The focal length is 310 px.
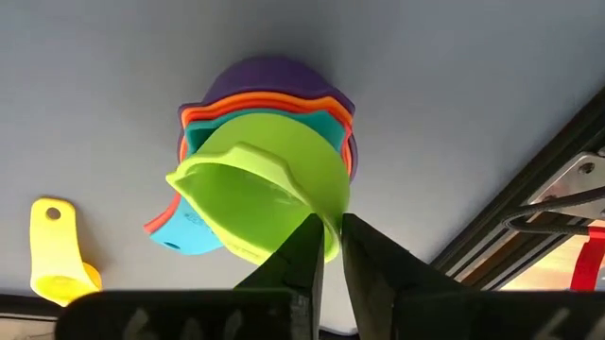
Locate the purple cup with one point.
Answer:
(269, 77)

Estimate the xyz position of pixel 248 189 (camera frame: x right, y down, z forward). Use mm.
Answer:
(-26, 7, 141)

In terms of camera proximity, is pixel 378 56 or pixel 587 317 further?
pixel 378 56

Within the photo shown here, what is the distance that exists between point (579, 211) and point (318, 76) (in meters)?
0.213

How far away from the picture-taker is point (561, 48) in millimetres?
168

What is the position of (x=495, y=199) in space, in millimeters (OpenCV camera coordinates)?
(152, 21, 243)

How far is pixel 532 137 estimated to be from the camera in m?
0.206

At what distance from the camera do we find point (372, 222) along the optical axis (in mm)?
258

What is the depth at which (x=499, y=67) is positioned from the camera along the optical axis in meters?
0.174

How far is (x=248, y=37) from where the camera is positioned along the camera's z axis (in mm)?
160

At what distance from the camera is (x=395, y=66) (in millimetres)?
172

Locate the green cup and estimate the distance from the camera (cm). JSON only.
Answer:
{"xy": [260, 193], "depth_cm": 14.2}

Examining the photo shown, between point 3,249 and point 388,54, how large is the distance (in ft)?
1.178

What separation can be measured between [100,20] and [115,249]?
0.203 m

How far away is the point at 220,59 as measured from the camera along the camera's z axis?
0.549ft

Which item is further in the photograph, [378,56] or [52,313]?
[52,313]

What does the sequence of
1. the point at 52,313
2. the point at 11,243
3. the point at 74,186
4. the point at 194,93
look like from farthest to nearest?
the point at 52,313
the point at 11,243
the point at 74,186
the point at 194,93

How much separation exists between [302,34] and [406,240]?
0.653ft

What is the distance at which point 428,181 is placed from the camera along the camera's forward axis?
0.755 ft

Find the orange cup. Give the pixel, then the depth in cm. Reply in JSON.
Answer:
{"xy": [248, 102], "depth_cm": 12.3}
